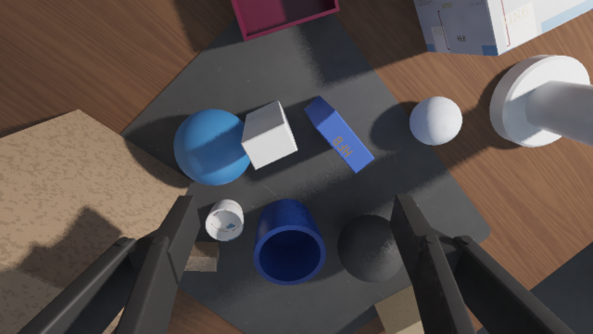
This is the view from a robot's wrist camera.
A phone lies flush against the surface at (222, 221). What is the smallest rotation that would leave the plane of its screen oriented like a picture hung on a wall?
90°
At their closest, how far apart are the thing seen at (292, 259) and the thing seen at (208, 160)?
2.1 inches
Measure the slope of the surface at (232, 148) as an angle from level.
36°
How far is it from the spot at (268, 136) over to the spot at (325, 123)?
1.9 inches
